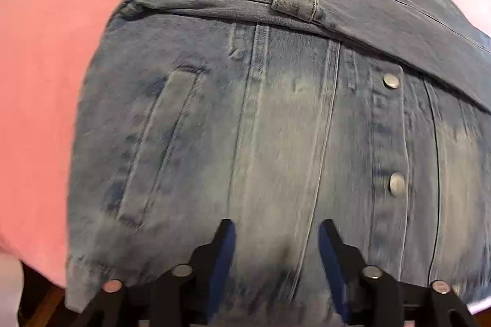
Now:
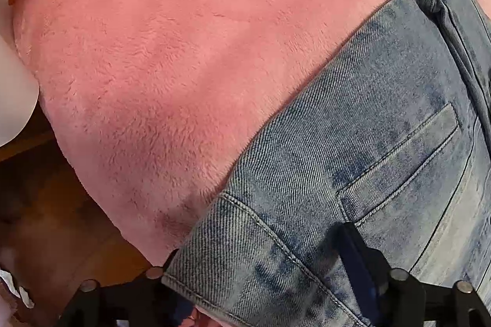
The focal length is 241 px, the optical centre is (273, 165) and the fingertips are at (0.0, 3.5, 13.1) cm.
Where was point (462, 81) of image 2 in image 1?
[208, 22]
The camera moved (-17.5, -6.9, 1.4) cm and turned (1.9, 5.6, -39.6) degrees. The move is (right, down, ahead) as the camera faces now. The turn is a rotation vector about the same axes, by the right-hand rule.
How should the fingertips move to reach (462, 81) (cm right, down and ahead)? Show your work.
Same point in image 1: (208, 22)
Lens distortion: too large to triangulate
Estimated depth ≈ 17.0 cm
Right of the camera ≈ 18.4 cm
Down from the camera ≈ -8.2 cm
From the fingertips = (right, down, depth) - fingertips = (18.4, -8.2, 17.0) - (0.0, 3.5, 13.1) = (18.4, -11.7, 3.9) cm
Between the fingers? no
